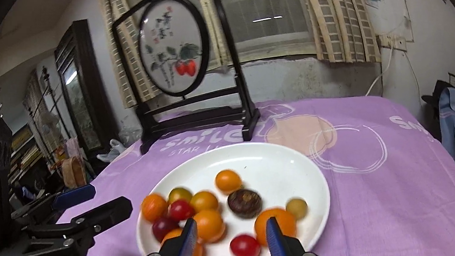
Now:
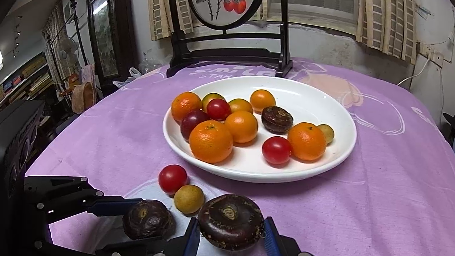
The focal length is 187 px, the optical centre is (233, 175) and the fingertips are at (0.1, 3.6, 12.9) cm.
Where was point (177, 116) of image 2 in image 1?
[148, 221]
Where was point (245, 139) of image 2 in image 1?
[215, 237]
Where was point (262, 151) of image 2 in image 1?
[231, 251]
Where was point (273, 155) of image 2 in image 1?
[241, 254]
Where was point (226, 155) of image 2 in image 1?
out of view
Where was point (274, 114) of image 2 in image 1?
[239, 201]
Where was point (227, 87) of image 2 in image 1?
[193, 169]
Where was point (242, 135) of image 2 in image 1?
[210, 235]
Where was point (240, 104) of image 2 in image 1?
[204, 197]
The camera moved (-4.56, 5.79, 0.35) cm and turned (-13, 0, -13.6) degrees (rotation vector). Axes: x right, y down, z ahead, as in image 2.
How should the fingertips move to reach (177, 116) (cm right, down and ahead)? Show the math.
Same point in image 1: (148, 221)
Lens distortion: too large to triangulate
Depth by eye ~ 22.8 cm
Right of the camera ~ -7.3 cm
Down from the camera ~ -7.7 cm
Offset = (right, down, depth) - fingertips = (-7.3, -7.7, 22.8) - (0.1, 3.6, 12.9) = (-7.4, -11.3, 9.9) cm
Would closing now pinch that exact spot? no
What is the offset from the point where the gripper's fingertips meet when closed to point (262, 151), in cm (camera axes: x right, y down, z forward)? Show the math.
Same point in image 1: (231, 251)
Lens distortion: too large to triangulate
Depth by eye ~ 19.0 cm
Right of the camera ~ 3.1 cm
Down from the camera ~ -2.5 cm
Offset = (right, down, depth) - fingertips = (3.1, -2.5, 19.0) - (0.1, 3.6, 12.9) = (3.0, -6.1, 6.1) cm
Would closing now pinch that exact spot? no
